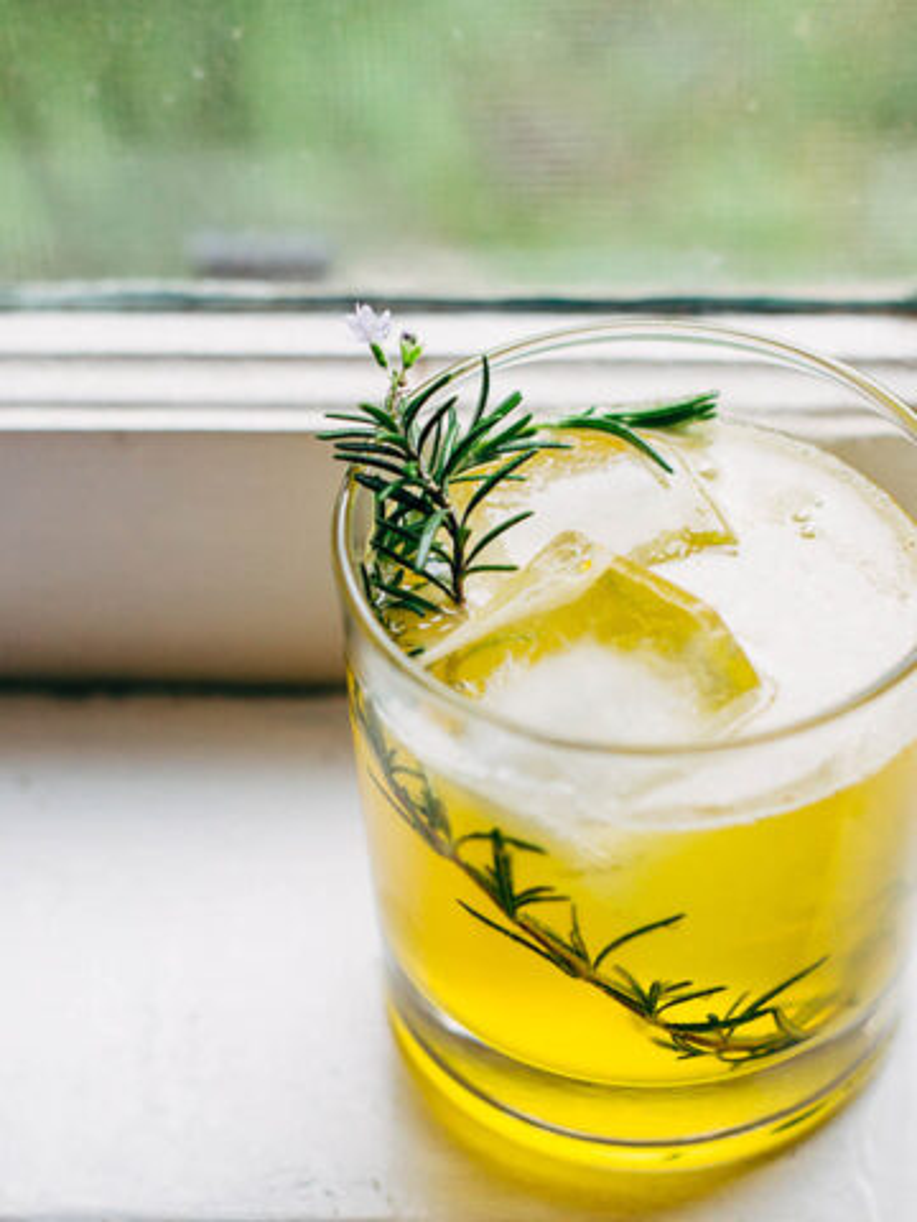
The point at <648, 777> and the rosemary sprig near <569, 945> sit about 1.3 inches from each other.
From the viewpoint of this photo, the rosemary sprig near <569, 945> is 12.3 inches away.
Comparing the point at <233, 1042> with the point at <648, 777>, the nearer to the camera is the point at <648, 777>.
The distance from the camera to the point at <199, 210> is 16.1 inches.
